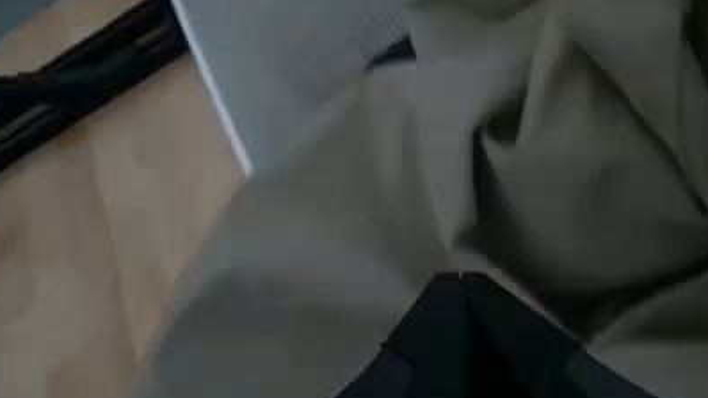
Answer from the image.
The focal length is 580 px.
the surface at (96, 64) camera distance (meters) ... 0.583
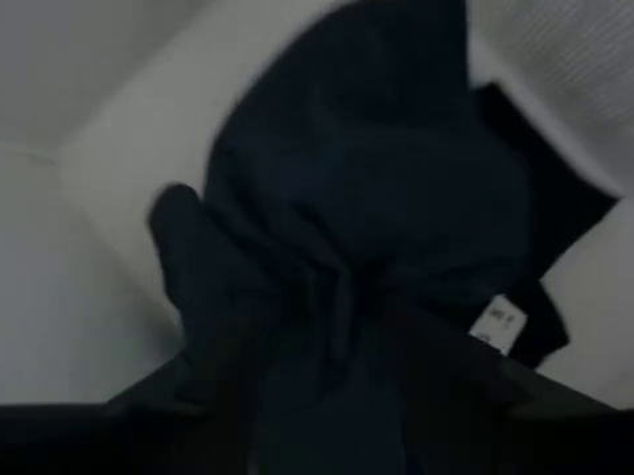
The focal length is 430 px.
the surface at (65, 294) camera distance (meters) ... 0.201
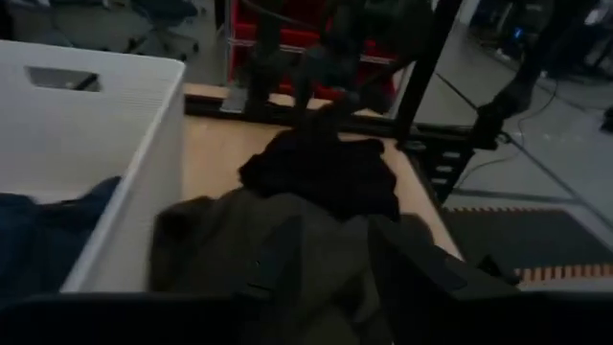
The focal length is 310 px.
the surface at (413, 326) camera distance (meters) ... 0.073
